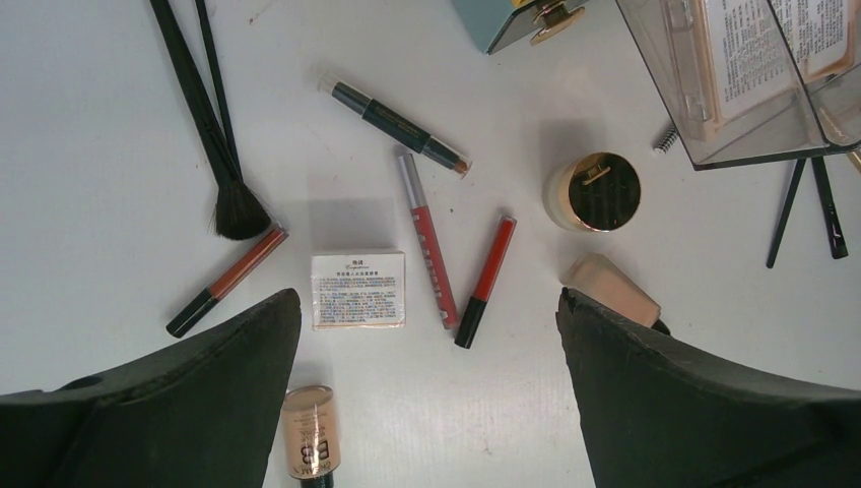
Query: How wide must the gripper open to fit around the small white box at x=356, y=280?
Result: It measures about 2.2 in.
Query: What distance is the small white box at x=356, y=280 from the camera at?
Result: The depth is 10.6 in.
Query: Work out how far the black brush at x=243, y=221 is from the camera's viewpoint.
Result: It's roughly 11.7 in from the lens.
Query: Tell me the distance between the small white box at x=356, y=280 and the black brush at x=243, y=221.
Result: The distance is about 3.7 in.
